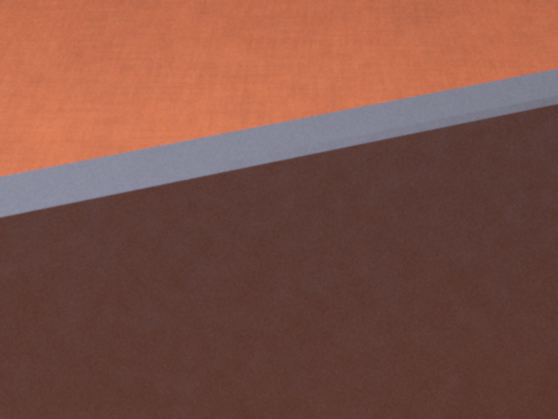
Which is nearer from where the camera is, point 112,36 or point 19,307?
point 19,307

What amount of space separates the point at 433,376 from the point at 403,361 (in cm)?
1.3

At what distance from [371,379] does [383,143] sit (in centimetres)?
7.0

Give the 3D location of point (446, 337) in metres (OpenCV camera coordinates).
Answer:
(0.034, 0.026, 0.256)

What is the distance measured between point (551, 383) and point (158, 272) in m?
0.12

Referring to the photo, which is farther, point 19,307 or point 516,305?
point 516,305

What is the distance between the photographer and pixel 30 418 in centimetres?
22.4

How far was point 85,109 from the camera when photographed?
0.70 metres

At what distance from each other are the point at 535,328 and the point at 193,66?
505mm

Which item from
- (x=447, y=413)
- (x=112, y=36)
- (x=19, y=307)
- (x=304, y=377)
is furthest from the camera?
(x=112, y=36)

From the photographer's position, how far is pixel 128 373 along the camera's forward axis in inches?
8.83

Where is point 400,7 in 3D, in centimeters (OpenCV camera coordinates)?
(7.9, -13.1, 82.6)

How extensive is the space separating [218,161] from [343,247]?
0.04 metres

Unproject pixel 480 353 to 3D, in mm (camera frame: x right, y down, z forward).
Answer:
(42, 30, 267)

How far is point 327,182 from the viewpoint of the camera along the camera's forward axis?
0.675 feet

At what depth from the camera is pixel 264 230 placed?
0.21 metres

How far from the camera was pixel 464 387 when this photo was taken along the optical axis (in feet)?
0.90

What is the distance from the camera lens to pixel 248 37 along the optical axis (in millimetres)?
786

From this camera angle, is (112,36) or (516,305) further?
(112,36)

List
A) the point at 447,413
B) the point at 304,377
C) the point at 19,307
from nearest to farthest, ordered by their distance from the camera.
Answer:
the point at 19,307 → the point at 304,377 → the point at 447,413

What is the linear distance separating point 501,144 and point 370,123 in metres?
0.03

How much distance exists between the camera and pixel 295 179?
0.20m

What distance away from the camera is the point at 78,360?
0.709 feet
